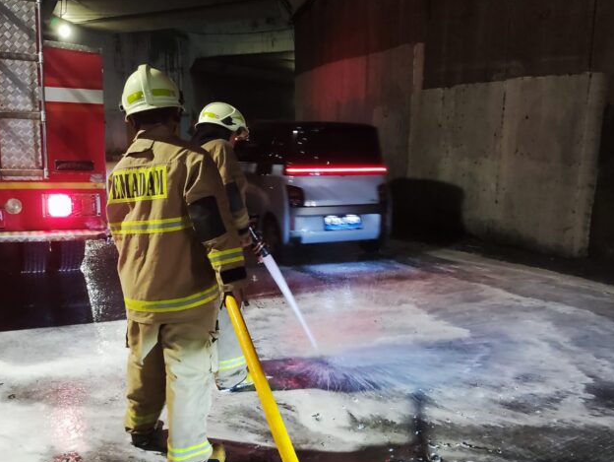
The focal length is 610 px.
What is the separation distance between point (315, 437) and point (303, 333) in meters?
1.91

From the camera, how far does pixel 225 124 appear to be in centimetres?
456

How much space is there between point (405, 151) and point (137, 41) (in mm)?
19045

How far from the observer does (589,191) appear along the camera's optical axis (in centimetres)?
797

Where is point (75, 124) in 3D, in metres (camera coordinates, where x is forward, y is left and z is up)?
(5.29, 2.00, 0.91)

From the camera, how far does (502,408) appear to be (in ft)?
12.9

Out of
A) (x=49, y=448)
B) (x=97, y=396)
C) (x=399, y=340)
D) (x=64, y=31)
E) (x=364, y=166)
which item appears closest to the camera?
(x=49, y=448)

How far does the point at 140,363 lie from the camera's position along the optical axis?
308cm

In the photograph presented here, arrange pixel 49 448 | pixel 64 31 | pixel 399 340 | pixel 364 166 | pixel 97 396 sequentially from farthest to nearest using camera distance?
pixel 64 31
pixel 364 166
pixel 399 340
pixel 97 396
pixel 49 448

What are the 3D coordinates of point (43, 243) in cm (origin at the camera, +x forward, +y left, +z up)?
(644, 278, -14)

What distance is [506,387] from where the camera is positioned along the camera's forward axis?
14.0ft

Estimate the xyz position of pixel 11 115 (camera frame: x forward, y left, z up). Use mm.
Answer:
(5023, 2419, 940)

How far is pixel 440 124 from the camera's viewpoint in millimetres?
10662

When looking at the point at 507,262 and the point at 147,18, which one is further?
the point at 147,18

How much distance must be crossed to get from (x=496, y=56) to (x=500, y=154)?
148cm

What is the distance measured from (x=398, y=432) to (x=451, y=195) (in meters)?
7.41

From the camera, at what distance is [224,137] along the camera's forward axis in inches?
178

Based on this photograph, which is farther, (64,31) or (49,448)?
(64,31)

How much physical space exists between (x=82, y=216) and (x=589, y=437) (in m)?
4.28

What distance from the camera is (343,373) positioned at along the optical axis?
14.7 feet

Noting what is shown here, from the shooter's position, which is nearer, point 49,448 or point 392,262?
point 49,448

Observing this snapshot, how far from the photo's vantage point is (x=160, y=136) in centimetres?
297

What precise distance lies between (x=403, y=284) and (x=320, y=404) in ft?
12.0
